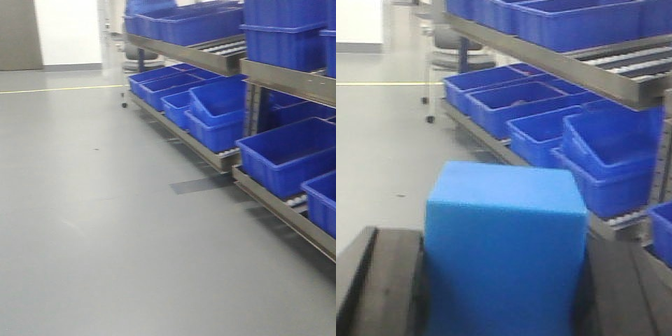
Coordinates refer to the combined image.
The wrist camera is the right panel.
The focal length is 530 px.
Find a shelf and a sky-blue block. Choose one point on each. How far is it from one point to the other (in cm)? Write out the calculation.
Shelf: pixel (610, 75), depth ≈ 177.4 cm
Sky-blue block: pixel (502, 253), depth ≈ 10.6 cm
Offset across the image ≈ 49.1 cm
Depth offset = 177.4 - 10.6 = 166.8 cm
Total distance = √(offset across the image² + depth offset²) = √(49.1² + 166.8²) = 173.9 cm
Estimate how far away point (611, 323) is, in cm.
8.7
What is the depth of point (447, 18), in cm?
303.3
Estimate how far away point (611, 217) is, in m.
1.876
